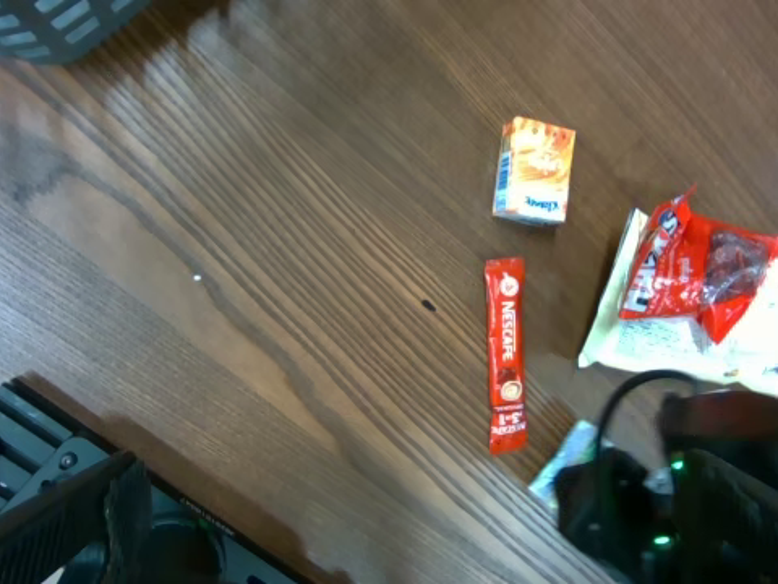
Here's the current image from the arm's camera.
(1) The packet at pixel [705, 258] remains still. In the picture, must the grey plastic basket at pixel [42, 31] travel down or up to get to it?
Solution: down
(2) To sit in the horizontal centre of the image, should the grey plastic basket at pixel [42, 31] move right or left?
Solution: right
(3) Which way does the grey plastic basket at pixel [42, 31] have to go in the picture to reach the red stick pack at pixel [503, 270]? Up or down?
Solution: down
(4) From the viewpoint of the camera, is the packet at pixel [705, 258] to the right or left of the red stick pack at pixel [503, 270]?
Solution: right
(5) Does the red stick pack at pixel [503, 270] lie farther from the camera than the grey plastic basket at pixel [42, 31], or closer to it?
Solution: farther
(6) If a person carried the packet at pixel [705, 258] to the grey plastic basket at pixel [42, 31], would they be moving it farther from the camera or closer to the camera?
Solution: closer
